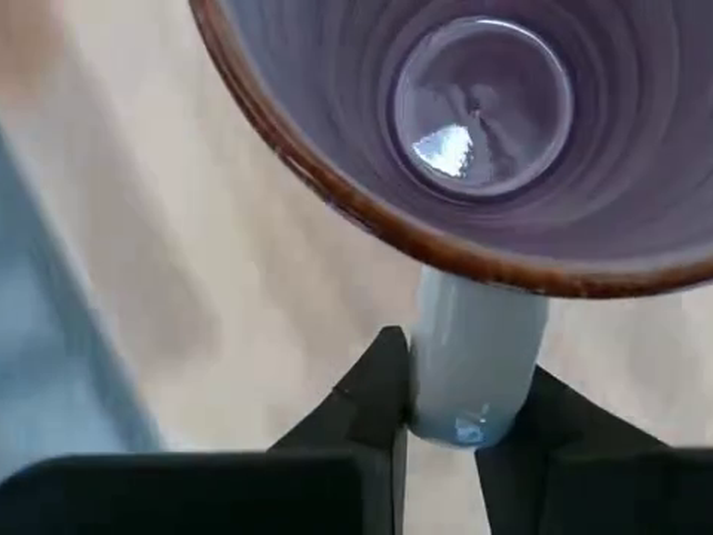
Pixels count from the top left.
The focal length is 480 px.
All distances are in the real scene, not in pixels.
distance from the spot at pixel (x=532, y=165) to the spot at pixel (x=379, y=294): 9.1 cm.
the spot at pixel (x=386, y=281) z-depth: 19.9 cm.
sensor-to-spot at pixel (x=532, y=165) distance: 12.7 cm.
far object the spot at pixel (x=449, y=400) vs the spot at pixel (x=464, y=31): The spot at pixel (x=464, y=31).
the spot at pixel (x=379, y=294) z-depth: 20.0 cm.
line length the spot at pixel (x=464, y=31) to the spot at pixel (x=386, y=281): 10.1 cm.
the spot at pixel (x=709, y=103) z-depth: 7.7 cm.
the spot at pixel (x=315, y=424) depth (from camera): 6.4 cm.
